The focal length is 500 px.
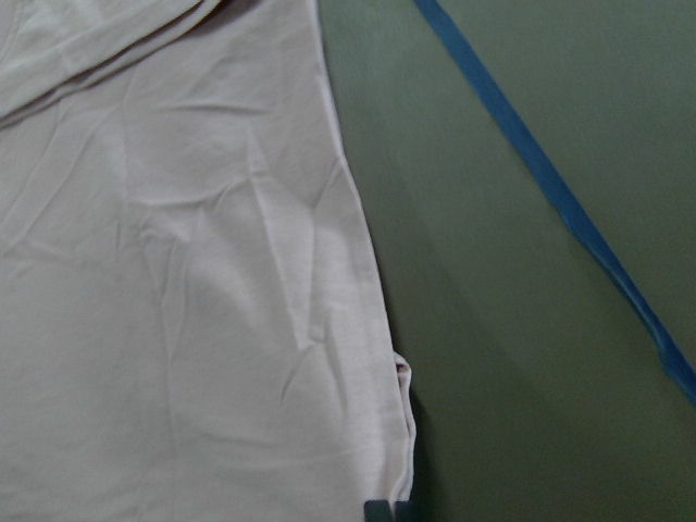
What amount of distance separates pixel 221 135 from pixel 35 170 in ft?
0.363

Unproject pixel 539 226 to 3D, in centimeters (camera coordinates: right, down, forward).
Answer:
(8.1, -1.4, 21.4)

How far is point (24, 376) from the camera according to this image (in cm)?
25.6

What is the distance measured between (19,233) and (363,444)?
0.709ft

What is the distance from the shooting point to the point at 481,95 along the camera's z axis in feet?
0.754

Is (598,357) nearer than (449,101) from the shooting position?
Yes

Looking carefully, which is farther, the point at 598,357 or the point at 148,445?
the point at 148,445

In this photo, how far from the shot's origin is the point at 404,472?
0.629ft

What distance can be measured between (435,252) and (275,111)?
108 millimetres

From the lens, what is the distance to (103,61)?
0.280 metres

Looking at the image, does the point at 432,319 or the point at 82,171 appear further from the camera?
the point at 82,171

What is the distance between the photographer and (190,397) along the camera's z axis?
0.235 meters

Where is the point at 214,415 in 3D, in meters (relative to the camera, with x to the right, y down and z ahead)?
(-0.062, 0.072, 0.230)

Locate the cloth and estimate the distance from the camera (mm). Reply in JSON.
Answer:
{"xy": [162, 272], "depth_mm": 248}

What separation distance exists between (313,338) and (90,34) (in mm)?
218

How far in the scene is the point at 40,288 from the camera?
26.3 cm

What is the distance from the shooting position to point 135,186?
26.0 cm

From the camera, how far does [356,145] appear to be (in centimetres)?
23.9
